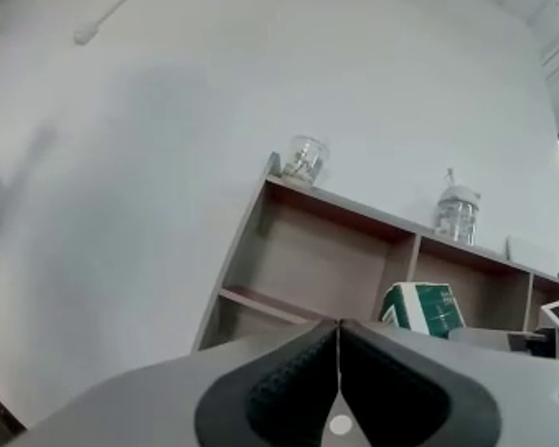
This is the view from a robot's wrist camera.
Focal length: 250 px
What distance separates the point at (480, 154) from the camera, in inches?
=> 22.6 in.
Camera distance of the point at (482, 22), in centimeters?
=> 73.0 cm.
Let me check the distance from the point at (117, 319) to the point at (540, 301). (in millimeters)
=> 1108 mm.
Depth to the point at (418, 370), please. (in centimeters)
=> 6.1 cm.
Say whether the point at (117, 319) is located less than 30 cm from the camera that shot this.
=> No.
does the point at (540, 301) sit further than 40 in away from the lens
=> No.
